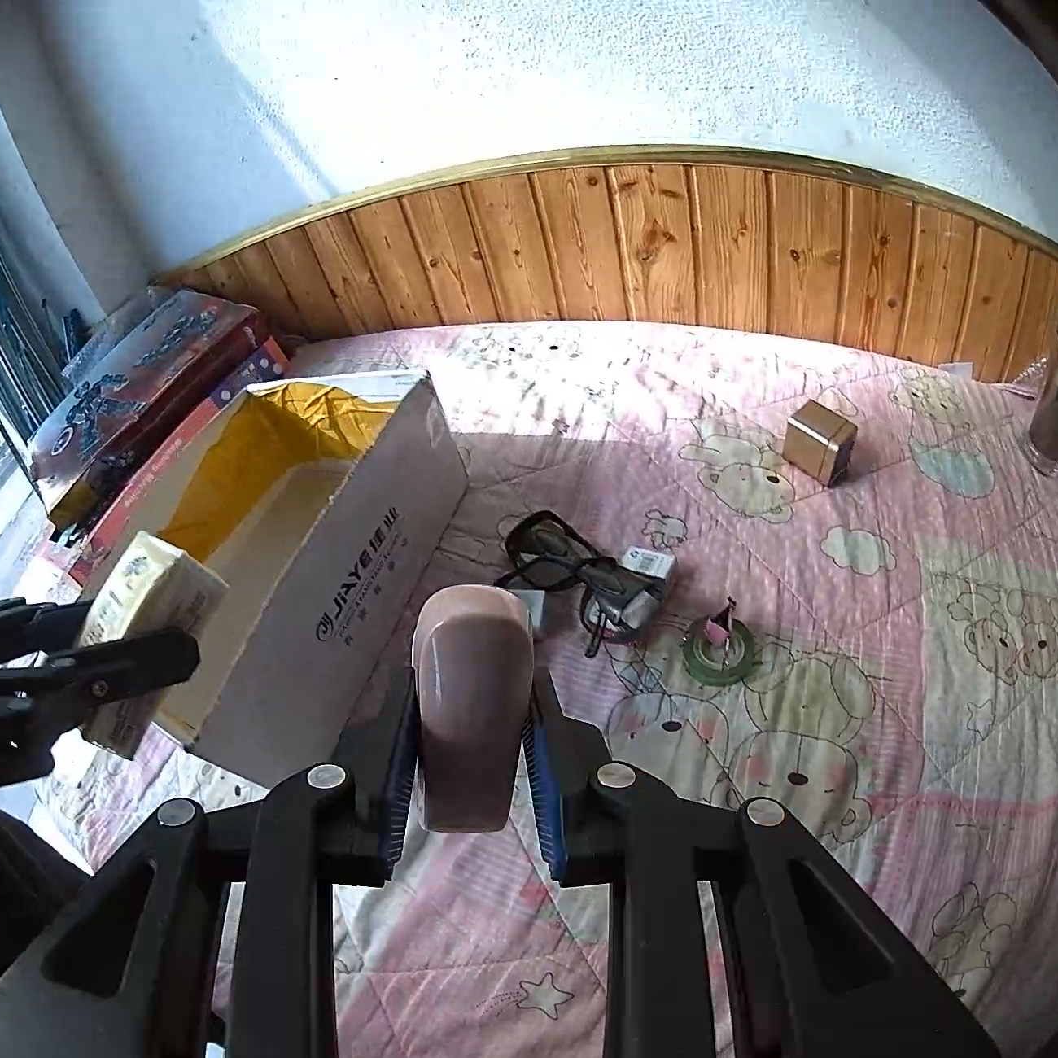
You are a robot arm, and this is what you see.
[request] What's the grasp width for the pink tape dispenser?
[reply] 23 mm
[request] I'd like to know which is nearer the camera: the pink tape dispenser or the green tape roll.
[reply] The pink tape dispenser
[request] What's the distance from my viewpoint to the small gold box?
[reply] 319 mm
